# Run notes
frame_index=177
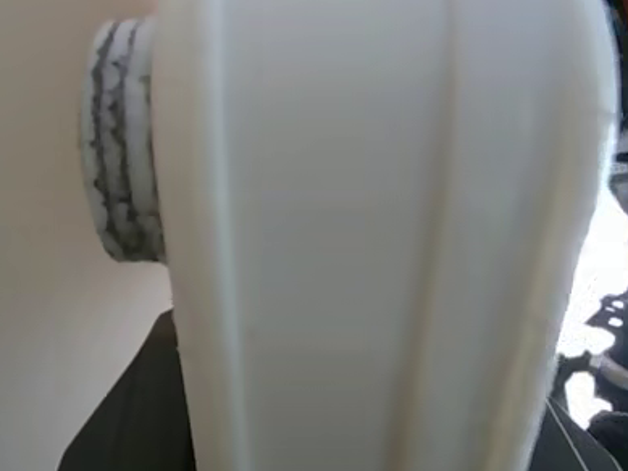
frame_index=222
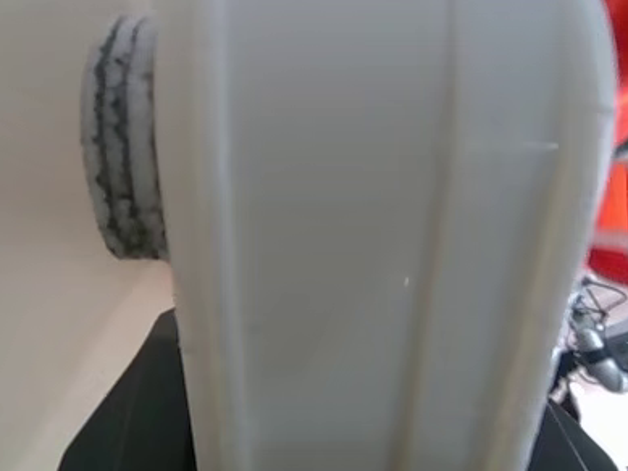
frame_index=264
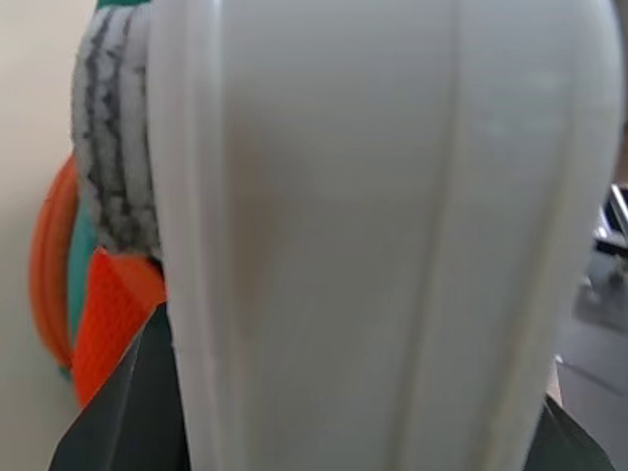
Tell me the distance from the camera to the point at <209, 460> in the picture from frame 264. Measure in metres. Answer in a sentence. The distance between the lens and the point at <209, 460> in the picture from frame 264 is 0.055 m.
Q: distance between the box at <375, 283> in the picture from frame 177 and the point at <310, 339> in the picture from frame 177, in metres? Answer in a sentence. The distance separating the box at <375, 283> in the picture from frame 177 and the point at <310, 339> in the picture from frame 177 is roughly 0.007 m.
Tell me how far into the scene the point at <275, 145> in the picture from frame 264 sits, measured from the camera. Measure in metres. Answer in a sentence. The z-distance from the camera to the point at <275, 145> in the picture from frame 264 is 0.058 m.
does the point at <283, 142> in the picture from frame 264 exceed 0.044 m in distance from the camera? yes
